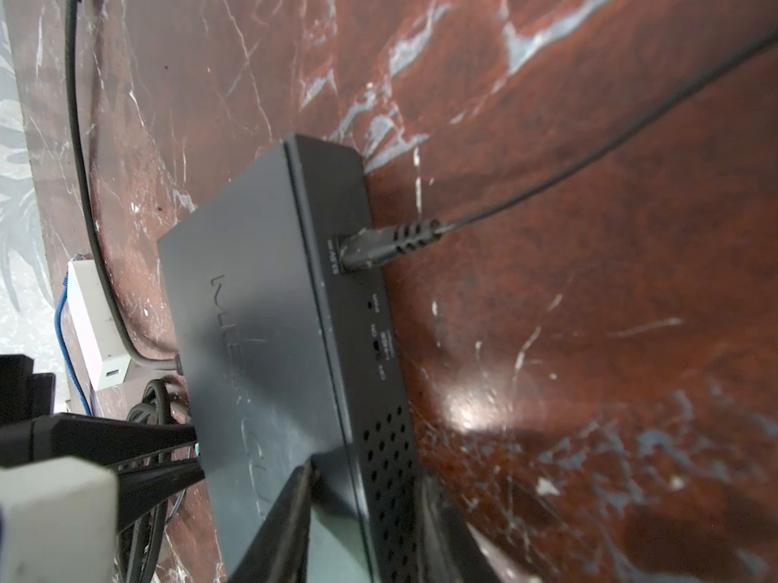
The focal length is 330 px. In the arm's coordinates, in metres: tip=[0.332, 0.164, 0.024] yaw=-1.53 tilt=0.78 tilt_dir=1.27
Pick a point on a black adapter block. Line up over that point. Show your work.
Black adapter block: pixel (284, 326)
Where the gripper would land: (354, 482)
Offset right in the picture ≈ -0.017 m
Offset up in the picture ≈ 0.043 m
Picture right, in the arm's axes = (cos(yaw), sin(yaw)) = (cos(-1.53), sin(-1.53)) = (0.041, -0.999)
Picture up, in the arm's axes = (-sin(yaw), cos(yaw)) = (0.999, 0.041)
Move = offset right × picture right + offset up × picture up = -0.017 × (0.041, -0.999) + 0.043 × (0.999, 0.041) = (0.042, 0.019) m
Goal = tip + move = (0.332, 0.164) + (0.042, 0.019) = (0.374, 0.183) m
Length of the move = √(0.042² + 0.019²) = 0.046 m
Lined up before moving (within 0.02 m)? 0.046 ≥ 0.02, so no
